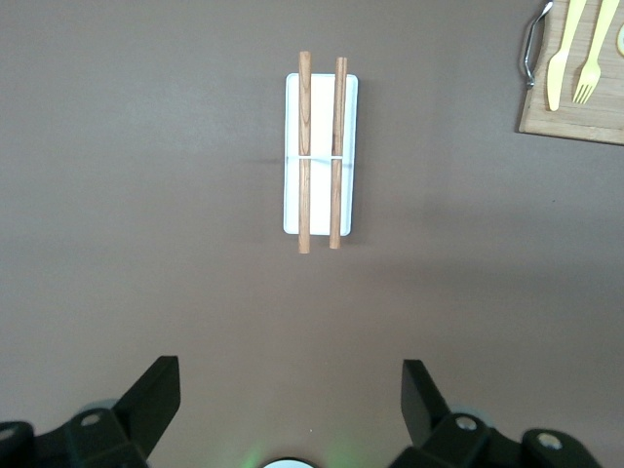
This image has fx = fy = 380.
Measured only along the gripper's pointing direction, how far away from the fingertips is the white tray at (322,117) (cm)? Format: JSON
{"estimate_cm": 37.7}
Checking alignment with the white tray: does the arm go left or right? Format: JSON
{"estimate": "right"}
